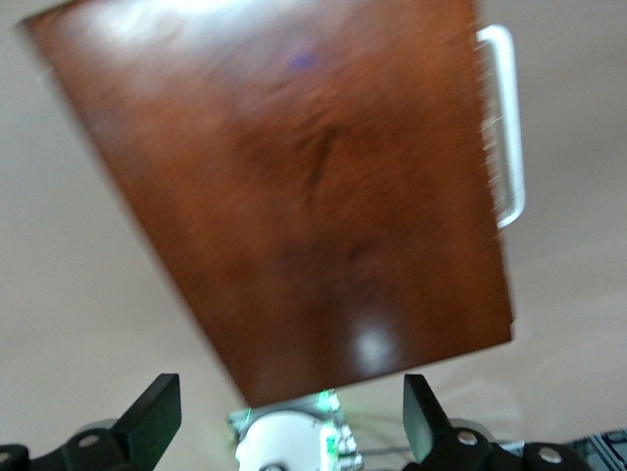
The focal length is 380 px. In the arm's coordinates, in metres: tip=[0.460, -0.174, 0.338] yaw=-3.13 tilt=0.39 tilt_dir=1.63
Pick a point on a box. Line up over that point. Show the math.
Box: at (313, 196)
Going straight down, the gripper lands at: (298, 239)
Error right in the image ≈ 0.012 m
Error up in the image ≈ 0.034 m
Image right, in the arm's axes = (cos(yaw), sin(yaw)) = (cos(-3.13), sin(-3.13)) = (-1.000, -0.012)
Image up, in the arm's axes = (-sin(yaw), cos(yaw)) = (0.012, -1.000)
Move = error right × image right + error up × image up = 0.012 × (-1.000, -0.012) + 0.034 × (0.012, -1.000) = (-0.012, -0.034) m
Goal = tip + move = (0.460, -0.174) + (-0.012, -0.034) = (0.448, -0.208) m
Distance to move = √((-0.012)² + (-0.034)²) = 0.036 m
Lined up before the move (within 0.02 m)? 0.036 ≥ 0.02, so no
